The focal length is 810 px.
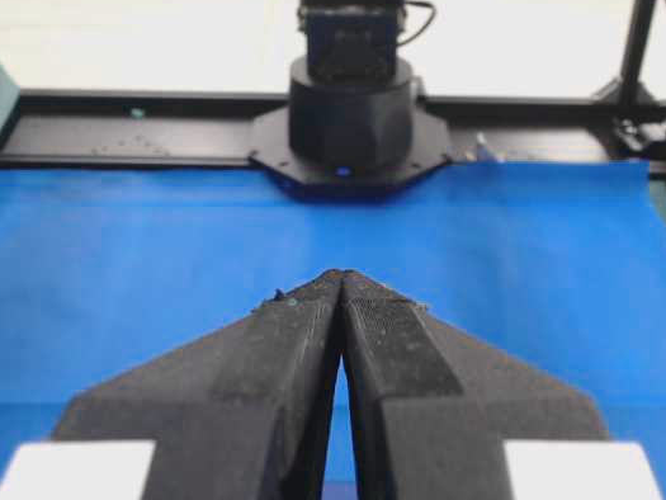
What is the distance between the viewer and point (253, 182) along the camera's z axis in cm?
77.7

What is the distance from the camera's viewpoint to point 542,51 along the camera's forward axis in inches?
95.20

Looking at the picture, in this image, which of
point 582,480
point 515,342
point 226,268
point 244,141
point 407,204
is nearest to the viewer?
point 582,480

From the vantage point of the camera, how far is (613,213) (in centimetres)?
74.5

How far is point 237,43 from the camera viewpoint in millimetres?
2725

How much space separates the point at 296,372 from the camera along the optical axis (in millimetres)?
106

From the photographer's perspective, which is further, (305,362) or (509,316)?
(509,316)

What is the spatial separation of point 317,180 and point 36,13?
2.629 metres

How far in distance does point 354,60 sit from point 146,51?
2.059 m

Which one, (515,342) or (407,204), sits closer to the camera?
(515,342)

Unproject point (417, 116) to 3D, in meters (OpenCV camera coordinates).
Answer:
(0.090, -0.143, 0.862)

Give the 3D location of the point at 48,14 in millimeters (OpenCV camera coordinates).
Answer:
(-1049, -869, 2982)

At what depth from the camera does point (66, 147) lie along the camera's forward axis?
85.2 cm

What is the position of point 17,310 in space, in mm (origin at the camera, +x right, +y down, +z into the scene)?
(-242, 46, 615)

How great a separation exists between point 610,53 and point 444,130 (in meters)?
1.788

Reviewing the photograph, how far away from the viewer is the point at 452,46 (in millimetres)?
2444

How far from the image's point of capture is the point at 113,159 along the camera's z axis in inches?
31.51

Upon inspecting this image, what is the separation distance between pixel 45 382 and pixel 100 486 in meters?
0.509

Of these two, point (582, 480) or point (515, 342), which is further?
point (515, 342)

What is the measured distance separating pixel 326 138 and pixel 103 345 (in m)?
0.296

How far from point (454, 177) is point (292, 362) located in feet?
2.263

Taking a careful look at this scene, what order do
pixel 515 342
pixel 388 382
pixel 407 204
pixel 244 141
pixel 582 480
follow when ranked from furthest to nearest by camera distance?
pixel 244 141 → pixel 407 204 → pixel 515 342 → pixel 388 382 → pixel 582 480

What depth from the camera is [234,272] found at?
659 mm
